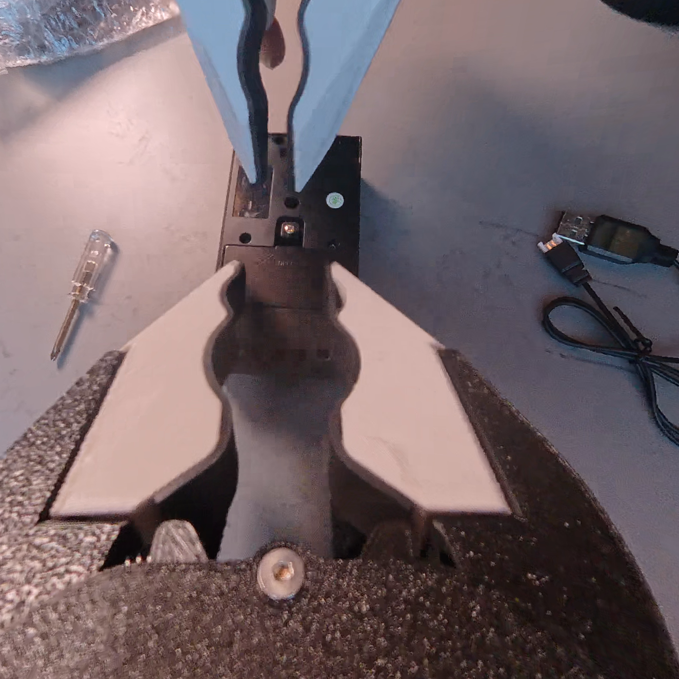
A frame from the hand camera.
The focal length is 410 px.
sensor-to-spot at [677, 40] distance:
237 millimeters
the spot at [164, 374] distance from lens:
85 millimeters
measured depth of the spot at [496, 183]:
206 millimeters
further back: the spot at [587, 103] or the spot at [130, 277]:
The spot at [587, 103]
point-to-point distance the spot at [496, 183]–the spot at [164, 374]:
185 millimeters
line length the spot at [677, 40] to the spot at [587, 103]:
71 millimeters
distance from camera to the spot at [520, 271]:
194 millimeters
